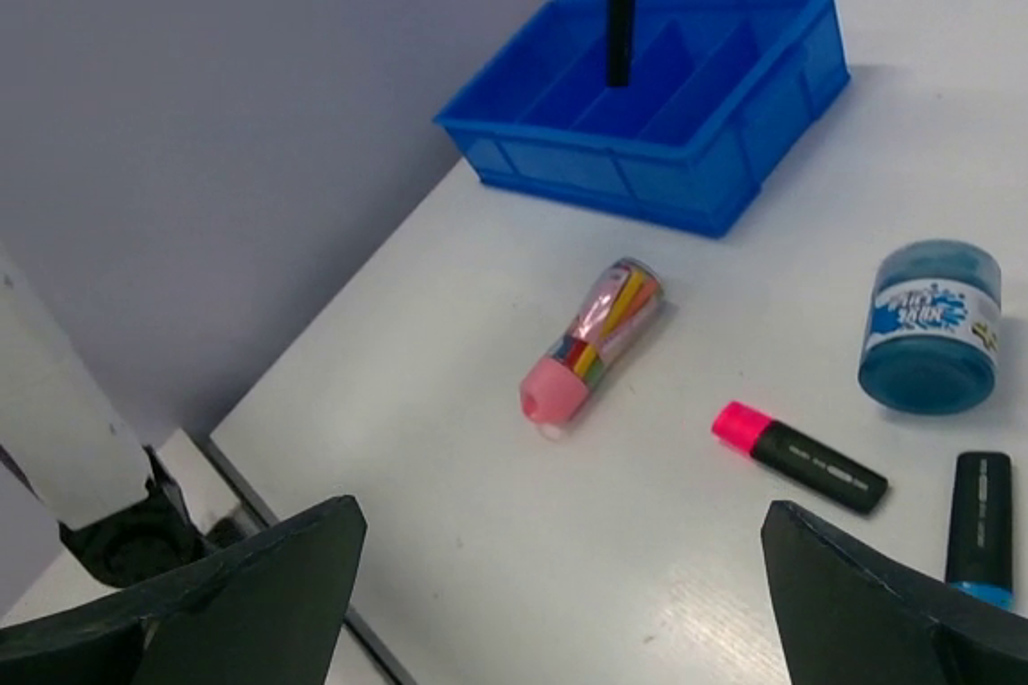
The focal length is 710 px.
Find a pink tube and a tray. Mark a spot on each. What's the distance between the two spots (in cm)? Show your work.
Pink tube: pixel (594, 336), depth ≈ 48.9 cm
Tray: pixel (607, 158), depth ≈ 55.0 cm
Difference in the image plane ≈ 14.8 cm
Depth difference = 55.0 - 48.9 = 6.1 cm
Distance = sqrt(difference in the image plane^2 + depth difference^2) = sqrt(14.8^2 + 6.1^2) = 16.0 cm
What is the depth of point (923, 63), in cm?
54.1
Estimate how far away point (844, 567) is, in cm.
10.3
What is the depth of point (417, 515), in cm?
52.4
